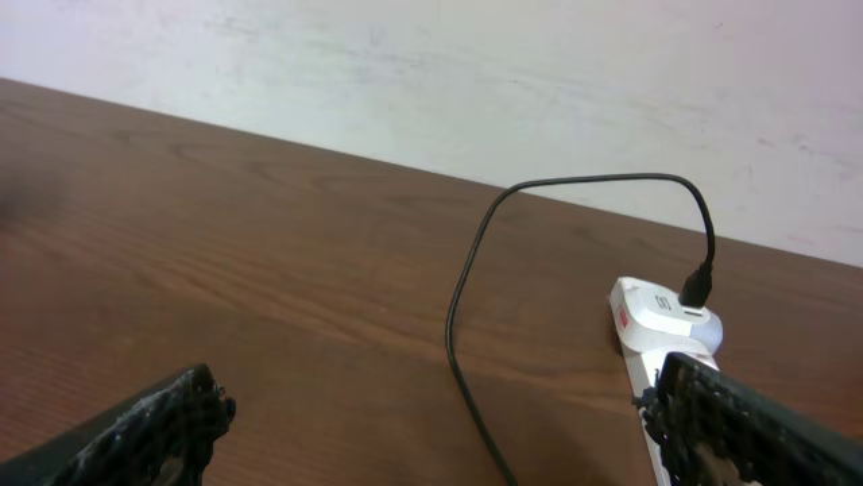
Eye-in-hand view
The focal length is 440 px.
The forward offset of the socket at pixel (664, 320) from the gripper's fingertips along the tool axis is 20 centimeters.
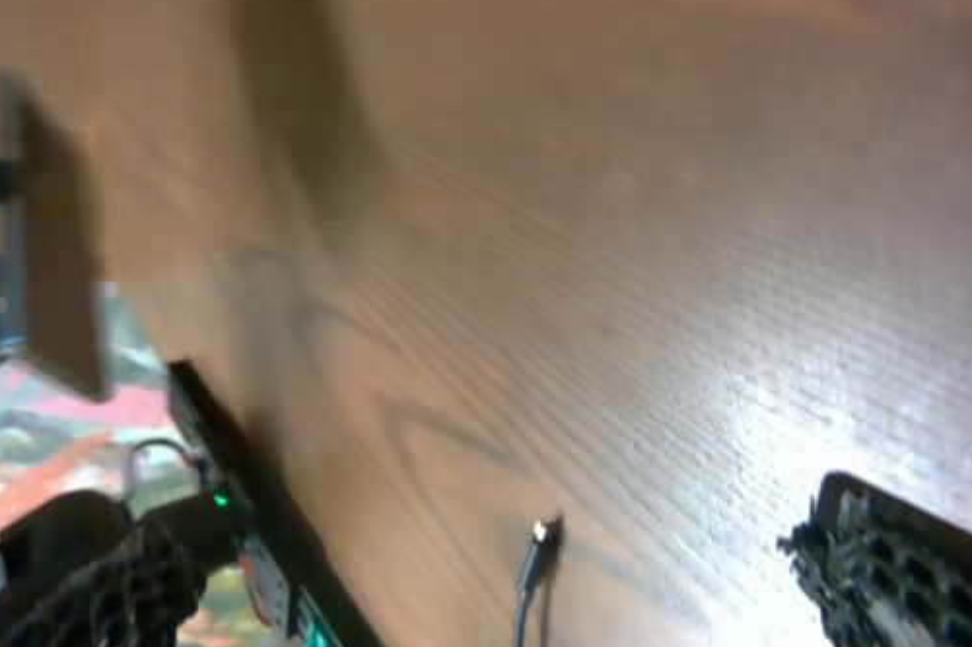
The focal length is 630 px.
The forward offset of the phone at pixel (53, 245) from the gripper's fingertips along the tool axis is 26 centimeters.
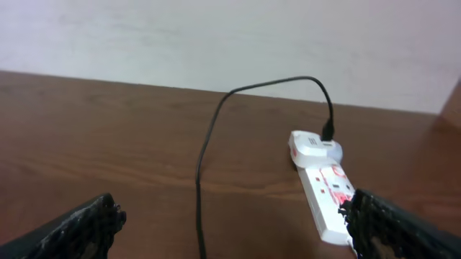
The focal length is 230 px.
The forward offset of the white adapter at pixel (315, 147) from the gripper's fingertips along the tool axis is 23 centimeters.
